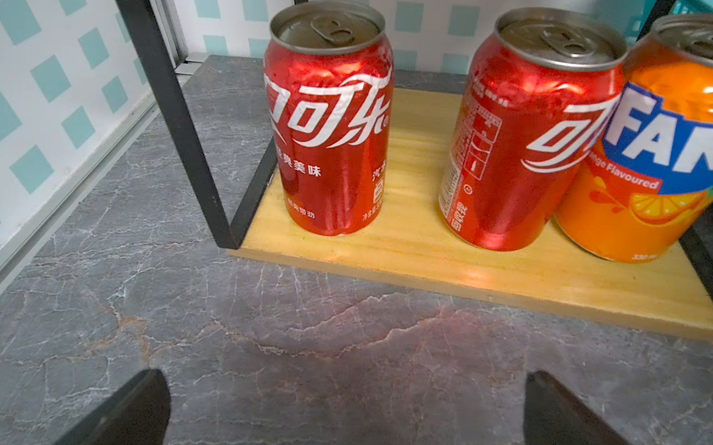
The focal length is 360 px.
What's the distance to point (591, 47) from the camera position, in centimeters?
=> Around 15.2 centimeters.
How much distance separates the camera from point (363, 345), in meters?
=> 0.204 meters, roughly.
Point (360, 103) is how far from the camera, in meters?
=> Depth: 0.161 meters.
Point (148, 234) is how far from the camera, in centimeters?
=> It's about 24.6 centimeters away.
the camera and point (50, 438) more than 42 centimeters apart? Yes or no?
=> No
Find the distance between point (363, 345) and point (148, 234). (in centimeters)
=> Looks like 16.3 centimeters.
